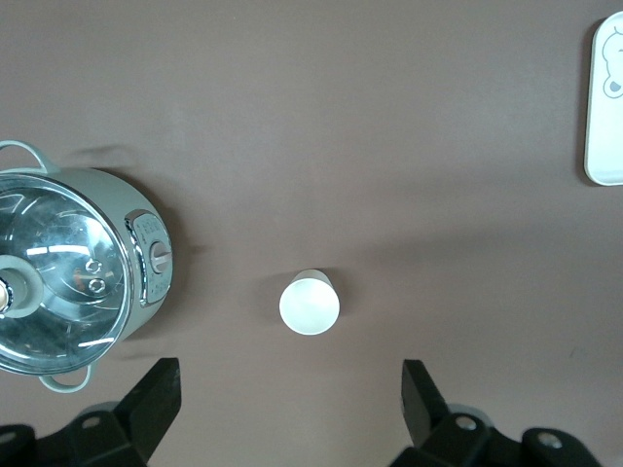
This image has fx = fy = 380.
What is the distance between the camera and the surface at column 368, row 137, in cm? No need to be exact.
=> 53 cm
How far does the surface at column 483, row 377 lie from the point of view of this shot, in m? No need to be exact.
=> 0.59 m
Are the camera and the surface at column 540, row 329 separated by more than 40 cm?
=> yes
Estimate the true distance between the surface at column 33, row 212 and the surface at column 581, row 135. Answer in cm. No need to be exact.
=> 73 cm
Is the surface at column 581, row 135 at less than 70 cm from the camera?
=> yes
